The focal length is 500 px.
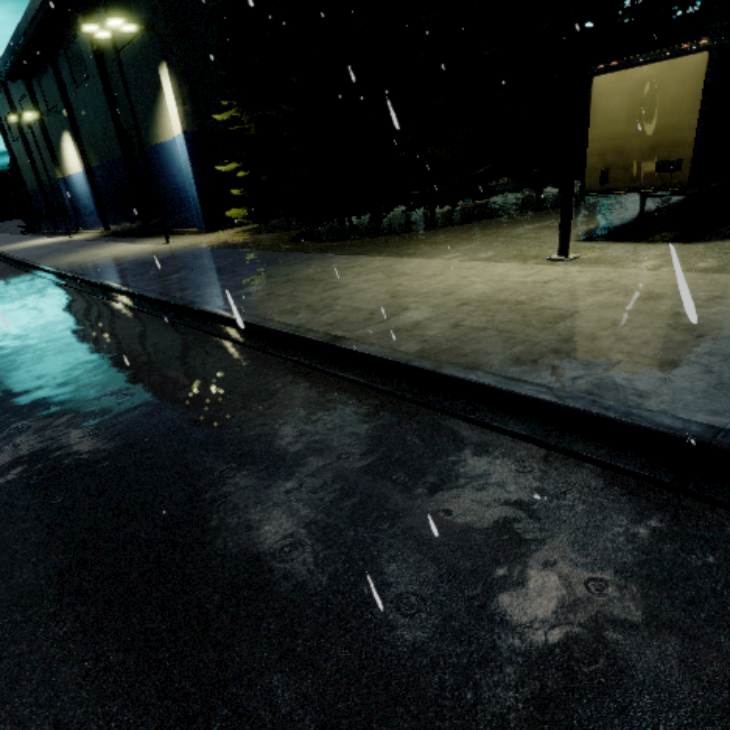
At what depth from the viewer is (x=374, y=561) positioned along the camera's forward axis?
369cm

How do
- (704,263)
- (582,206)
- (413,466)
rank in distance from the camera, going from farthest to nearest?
(582,206) → (704,263) → (413,466)

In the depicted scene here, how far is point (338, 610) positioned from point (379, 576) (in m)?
0.41

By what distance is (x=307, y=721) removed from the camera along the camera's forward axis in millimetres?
2578

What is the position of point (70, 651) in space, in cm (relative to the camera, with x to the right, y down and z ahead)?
(-204, 198, 311)

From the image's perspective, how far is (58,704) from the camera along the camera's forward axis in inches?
109

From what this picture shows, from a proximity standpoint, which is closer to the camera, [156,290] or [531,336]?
[531,336]

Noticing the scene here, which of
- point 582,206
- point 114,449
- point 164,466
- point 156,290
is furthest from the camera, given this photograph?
point 582,206

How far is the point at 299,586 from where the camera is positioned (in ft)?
11.5

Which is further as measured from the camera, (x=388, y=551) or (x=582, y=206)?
(x=582, y=206)

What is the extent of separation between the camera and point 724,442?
4204 mm

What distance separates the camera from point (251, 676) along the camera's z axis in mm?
2855

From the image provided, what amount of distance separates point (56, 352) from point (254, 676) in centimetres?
970

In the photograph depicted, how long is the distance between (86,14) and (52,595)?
39.6m

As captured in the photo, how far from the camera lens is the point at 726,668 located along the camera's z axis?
273 centimetres

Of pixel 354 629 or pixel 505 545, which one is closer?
pixel 354 629

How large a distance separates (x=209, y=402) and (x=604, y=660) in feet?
18.0

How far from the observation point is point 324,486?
4662 millimetres

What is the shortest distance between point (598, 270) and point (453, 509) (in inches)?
283

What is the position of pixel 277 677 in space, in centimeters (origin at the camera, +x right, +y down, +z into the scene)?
(-53, 191, 283)

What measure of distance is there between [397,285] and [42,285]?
55.0ft

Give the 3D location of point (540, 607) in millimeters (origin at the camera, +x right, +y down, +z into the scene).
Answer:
(1122, 1573, 3182)

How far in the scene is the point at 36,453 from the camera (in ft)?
19.5
